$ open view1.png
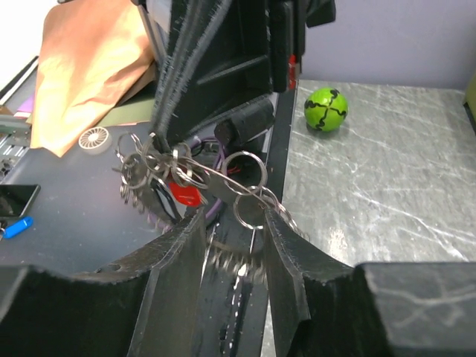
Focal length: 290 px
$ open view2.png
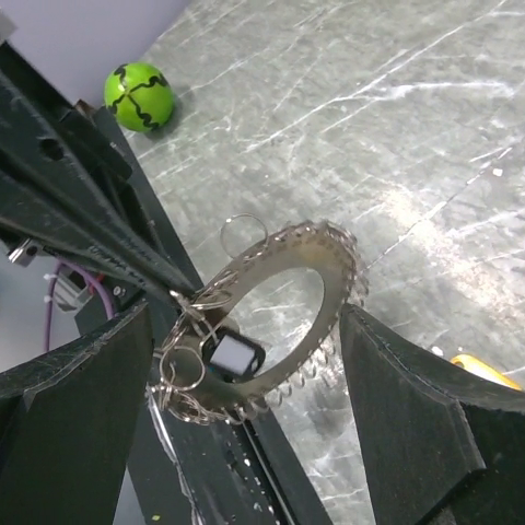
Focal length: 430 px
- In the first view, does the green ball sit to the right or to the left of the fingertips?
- right
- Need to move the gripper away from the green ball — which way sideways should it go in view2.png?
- right
